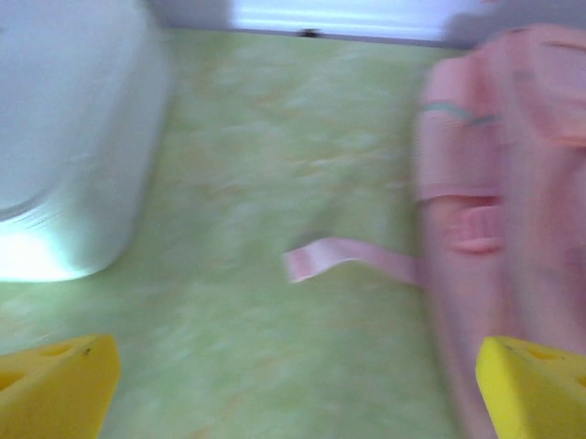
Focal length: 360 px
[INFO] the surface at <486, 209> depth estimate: 25 centimetres.
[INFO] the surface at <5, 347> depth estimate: 25 centimetres.
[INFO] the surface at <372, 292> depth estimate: 28 centimetres.
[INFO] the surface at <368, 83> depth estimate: 39 centimetres.
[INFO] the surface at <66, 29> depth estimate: 27 centimetres.
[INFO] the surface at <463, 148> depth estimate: 28 centimetres.
